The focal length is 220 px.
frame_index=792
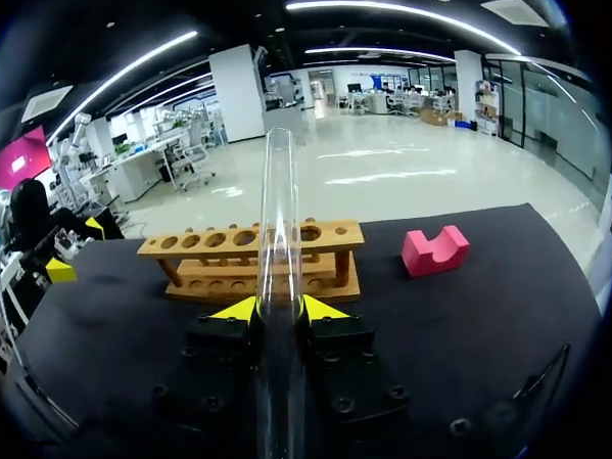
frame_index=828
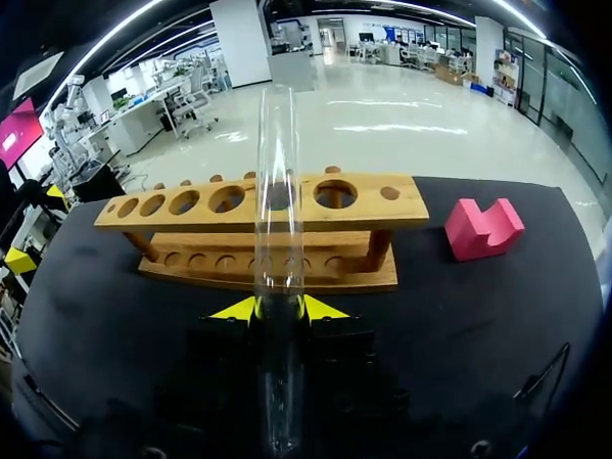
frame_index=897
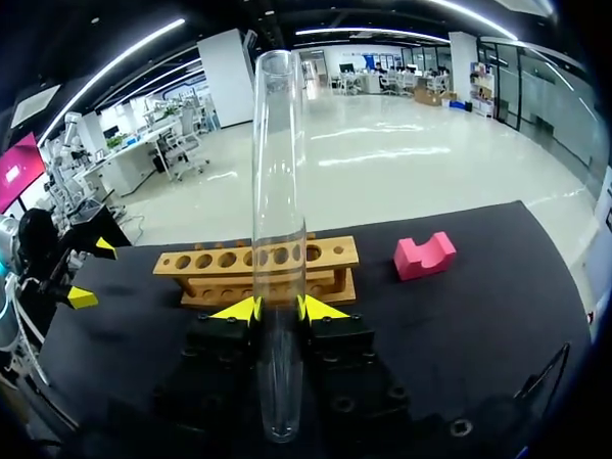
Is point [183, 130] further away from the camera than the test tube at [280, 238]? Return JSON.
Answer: {"value": true}
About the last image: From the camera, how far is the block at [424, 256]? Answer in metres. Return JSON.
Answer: {"value_m": 0.26}
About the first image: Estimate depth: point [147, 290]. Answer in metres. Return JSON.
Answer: {"value_m": 0.25}
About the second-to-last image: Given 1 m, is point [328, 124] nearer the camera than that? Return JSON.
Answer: {"value": false}
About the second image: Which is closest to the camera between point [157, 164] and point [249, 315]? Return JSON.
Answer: {"value": "point [249, 315]"}
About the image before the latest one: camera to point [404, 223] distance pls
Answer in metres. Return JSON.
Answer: {"value_m": 0.09}
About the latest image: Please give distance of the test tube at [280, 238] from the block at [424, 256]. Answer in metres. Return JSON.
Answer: {"value_m": 0.25}
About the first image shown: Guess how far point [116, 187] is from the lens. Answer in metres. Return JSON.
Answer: {"value_m": 2.62}
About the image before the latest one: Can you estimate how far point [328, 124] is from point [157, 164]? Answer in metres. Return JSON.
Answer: {"value_m": 2.09}
